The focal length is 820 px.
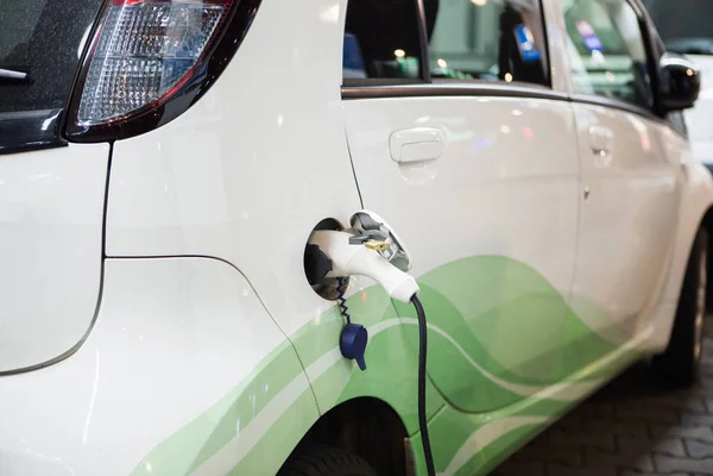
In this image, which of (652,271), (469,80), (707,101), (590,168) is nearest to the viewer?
(469,80)

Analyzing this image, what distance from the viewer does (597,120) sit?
2.45 m

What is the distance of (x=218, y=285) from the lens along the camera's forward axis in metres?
1.22

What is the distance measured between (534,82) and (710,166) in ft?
9.41

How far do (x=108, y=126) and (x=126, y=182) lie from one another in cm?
8

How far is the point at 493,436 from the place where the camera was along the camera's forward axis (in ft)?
6.68

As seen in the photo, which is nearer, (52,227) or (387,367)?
(52,227)

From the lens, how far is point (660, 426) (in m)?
3.07

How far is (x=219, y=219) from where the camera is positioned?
3.99 feet

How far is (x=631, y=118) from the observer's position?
2.71 meters

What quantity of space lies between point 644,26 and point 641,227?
86 centimetres

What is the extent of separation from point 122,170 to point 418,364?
725mm

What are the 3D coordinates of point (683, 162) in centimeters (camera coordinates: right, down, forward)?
(121, -28, 303)

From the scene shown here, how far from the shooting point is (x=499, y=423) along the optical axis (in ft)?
6.79

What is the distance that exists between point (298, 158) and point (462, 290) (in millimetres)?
643

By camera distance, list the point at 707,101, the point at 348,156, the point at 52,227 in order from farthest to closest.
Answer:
the point at 707,101, the point at 348,156, the point at 52,227

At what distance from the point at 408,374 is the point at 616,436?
5.42 feet

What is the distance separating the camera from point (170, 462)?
3.76 ft

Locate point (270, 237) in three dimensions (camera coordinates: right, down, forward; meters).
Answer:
(-0.14, 0.00, 1.29)

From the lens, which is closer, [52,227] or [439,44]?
[52,227]

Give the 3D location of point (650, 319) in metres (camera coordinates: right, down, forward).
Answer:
(1.06, 0.29, 2.97)

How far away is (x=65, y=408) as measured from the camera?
1.12m
